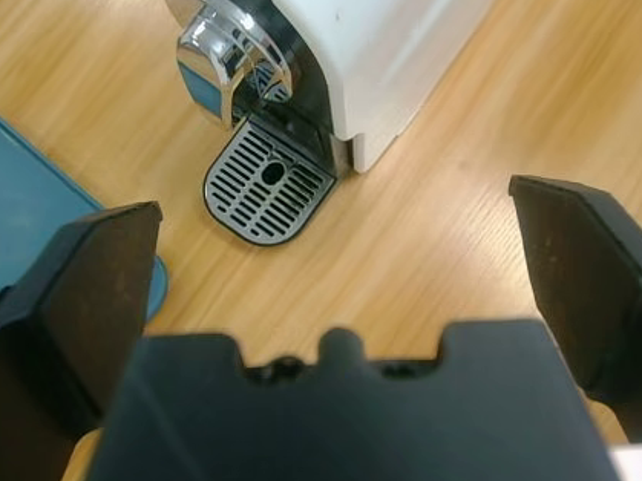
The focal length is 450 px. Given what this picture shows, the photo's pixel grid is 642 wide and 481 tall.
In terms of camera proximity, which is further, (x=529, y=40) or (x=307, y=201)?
(x=529, y=40)

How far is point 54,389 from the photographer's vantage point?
0.08 metres

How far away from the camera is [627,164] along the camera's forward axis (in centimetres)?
34.5

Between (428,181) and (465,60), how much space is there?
0.11 m

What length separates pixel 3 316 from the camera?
73 millimetres

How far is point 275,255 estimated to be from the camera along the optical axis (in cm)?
35.4

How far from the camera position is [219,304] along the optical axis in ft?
1.15

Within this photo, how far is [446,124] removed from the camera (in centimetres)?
36.0

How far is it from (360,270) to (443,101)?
0.15 m

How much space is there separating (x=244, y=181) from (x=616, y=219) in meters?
0.28

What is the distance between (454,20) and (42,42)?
1.137ft

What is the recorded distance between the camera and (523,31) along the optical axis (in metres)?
0.37

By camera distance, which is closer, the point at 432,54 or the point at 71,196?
the point at 432,54

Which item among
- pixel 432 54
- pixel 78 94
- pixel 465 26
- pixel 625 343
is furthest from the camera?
pixel 78 94

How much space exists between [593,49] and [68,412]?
1.401 ft

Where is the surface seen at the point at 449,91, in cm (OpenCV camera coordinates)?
(10.4, -12.1, 36.4)

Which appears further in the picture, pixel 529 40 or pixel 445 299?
pixel 529 40

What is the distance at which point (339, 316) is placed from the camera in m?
0.34

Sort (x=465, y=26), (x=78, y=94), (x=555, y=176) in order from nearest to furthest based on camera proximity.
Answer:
(x=465, y=26) < (x=555, y=176) < (x=78, y=94)

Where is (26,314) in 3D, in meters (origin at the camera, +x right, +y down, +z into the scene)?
(-0.046, 0.012, 0.073)

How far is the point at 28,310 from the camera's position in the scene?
7.4cm

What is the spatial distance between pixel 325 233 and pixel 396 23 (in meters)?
0.18

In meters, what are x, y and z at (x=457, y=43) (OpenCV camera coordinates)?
(0.100, -0.145, 0.331)
